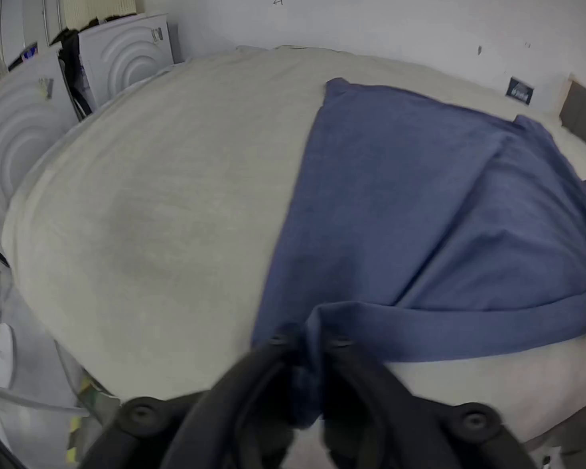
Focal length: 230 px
camera-to-pixel (x=353, y=353) distance (cm) = 7.8
estimated depth of pixel (x=336, y=367) (cm) = 7.4
pixel (x=256, y=390) depth from viewpoint (cm) = 6.0
pixel (x=220, y=387) depth value (cm) = 5.9
measured depth of pixel (x=372, y=392) (cm) = 5.5
pixel (x=245, y=409) depth (from camera) (cm) = 5.1
